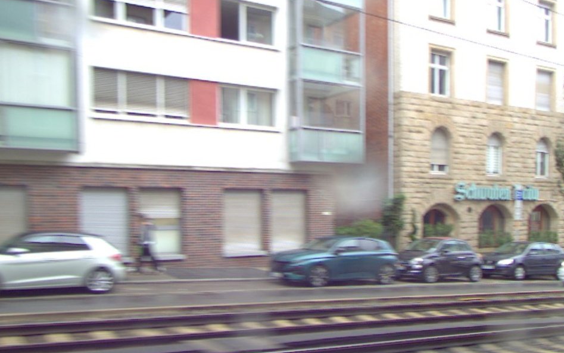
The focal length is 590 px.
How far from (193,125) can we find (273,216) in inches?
177

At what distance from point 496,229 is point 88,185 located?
20.1 meters

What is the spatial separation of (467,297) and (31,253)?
33.1ft

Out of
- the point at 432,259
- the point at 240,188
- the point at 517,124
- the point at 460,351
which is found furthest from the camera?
the point at 517,124

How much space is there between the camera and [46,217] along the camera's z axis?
17.1 metres

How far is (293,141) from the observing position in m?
21.8

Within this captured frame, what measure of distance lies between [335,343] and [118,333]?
330 cm

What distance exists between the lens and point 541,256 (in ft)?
75.9

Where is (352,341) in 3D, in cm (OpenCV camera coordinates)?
(102, 227, 832)

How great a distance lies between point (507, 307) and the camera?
13.6 m

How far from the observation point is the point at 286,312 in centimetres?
1067

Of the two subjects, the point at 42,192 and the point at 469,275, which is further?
the point at 469,275

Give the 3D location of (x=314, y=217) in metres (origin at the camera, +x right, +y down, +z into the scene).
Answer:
(1.23, 1.55, 22.77)

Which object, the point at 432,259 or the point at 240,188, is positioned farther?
the point at 240,188

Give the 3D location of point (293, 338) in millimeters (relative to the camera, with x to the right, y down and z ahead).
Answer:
(156, 2108, 7798)

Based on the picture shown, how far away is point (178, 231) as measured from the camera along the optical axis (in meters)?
19.7

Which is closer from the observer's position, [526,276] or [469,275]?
[469,275]

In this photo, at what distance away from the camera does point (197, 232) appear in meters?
20.0

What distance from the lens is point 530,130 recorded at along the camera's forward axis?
30.8m

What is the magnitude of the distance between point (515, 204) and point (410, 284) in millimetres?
9615

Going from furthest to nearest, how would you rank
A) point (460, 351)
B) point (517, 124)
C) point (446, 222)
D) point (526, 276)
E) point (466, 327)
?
point (517, 124), point (446, 222), point (526, 276), point (466, 327), point (460, 351)

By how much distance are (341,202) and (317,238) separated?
19.5 feet

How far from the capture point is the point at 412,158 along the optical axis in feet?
84.8
